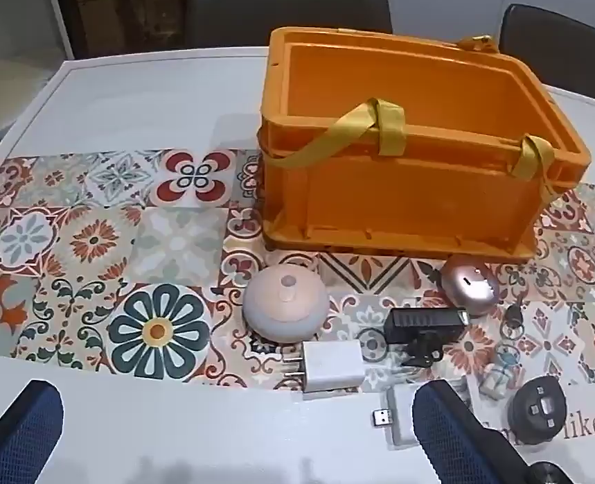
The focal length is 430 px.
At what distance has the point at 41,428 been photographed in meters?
0.085

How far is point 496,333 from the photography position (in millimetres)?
365

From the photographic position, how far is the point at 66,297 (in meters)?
0.363

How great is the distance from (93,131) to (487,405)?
57.5 cm

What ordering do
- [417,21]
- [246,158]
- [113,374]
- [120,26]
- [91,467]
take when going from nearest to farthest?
[91,467]
[113,374]
[246,158]
[417,21]
[120,26]

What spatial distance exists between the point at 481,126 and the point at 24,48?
1.650m

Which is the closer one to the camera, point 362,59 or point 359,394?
point 359,394

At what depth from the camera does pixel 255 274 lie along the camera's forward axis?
1.206ft

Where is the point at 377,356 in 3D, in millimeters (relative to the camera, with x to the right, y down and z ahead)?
(69, 94, 346)

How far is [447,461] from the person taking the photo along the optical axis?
9.2 cm

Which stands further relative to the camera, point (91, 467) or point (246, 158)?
point (246, 158)

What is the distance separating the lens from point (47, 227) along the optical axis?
0.418 meters

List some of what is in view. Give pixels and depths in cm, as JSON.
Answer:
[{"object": "white table", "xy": [118, 98], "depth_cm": 59.1}, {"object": "orange crate", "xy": [409, 153], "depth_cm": 32.1}]

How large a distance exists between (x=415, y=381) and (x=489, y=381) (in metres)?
0.065

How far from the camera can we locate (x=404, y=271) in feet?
1.326

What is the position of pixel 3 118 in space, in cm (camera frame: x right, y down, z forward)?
(-84.5, -37.9, 99.7)

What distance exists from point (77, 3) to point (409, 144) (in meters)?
1.199

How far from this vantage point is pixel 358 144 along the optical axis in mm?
317
